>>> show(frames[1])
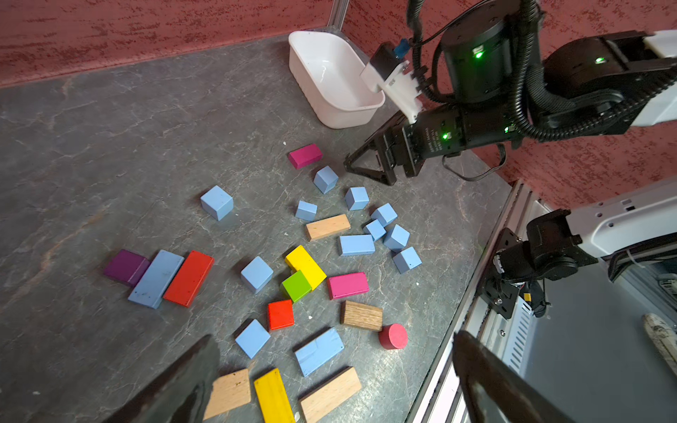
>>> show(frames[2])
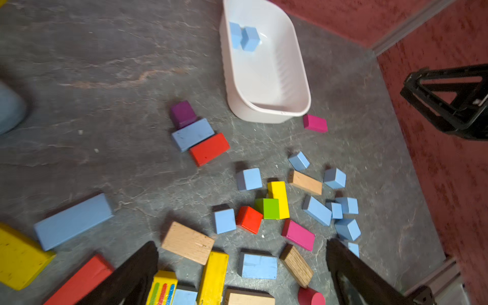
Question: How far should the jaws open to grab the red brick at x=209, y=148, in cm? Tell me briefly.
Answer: That'd be about 3.1cm.

